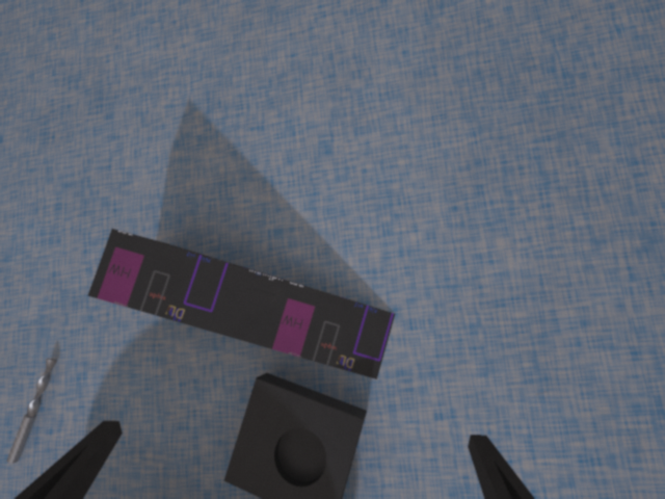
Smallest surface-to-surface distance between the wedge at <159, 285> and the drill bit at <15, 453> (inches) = 3
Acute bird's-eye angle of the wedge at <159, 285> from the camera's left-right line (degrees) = 17
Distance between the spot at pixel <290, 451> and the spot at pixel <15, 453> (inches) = 8
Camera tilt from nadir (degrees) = 14
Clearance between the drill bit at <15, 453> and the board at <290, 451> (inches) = 6
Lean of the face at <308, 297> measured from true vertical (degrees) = 73
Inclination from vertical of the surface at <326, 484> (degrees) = 90
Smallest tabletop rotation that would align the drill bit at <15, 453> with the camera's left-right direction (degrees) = 71
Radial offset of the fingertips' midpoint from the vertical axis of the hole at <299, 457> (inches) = 2
